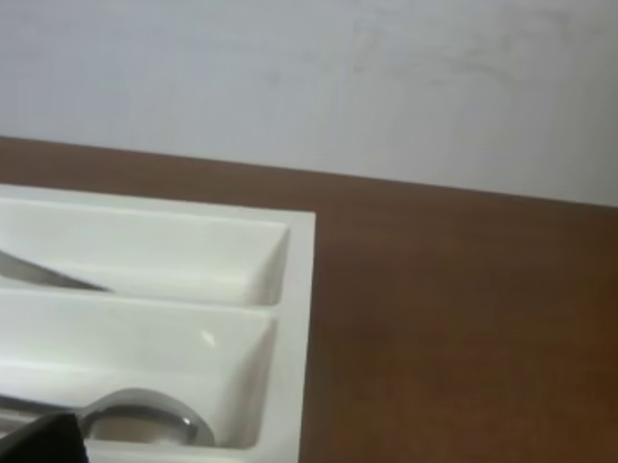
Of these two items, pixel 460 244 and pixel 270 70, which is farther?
pixel 270 70

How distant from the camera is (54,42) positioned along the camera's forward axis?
0.585 m

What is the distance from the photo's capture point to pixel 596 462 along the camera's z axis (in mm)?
303

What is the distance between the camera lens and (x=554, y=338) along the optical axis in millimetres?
399

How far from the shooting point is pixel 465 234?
1.737 ft

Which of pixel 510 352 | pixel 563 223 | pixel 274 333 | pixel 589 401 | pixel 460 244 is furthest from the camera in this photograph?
pixel 563 223

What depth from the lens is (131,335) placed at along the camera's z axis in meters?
0.328

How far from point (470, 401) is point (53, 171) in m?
0.449

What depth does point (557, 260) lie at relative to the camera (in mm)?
501

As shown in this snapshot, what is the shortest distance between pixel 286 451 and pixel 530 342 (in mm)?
232

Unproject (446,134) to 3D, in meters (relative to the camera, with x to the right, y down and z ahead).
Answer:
(0.147, -0.103, 0.594)

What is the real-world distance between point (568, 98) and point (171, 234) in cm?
42.0

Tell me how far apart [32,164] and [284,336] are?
0.401 m

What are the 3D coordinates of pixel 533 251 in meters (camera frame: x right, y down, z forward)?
(0.209, 0.019, 0.510)

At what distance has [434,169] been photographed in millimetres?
613

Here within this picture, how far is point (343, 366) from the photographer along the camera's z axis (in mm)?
357

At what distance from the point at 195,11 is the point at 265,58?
0.079 metres

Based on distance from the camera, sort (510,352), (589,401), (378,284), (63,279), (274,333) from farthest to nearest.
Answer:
(378,284) > (63,279) > (510,352) > (589,401) > (274,333)

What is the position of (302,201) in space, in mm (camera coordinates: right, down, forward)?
(-5, -30, 560)

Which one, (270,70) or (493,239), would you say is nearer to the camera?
(493,239)

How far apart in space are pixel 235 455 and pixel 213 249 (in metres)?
0.201

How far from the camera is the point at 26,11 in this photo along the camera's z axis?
1.879 ft

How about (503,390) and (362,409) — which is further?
(503,390)
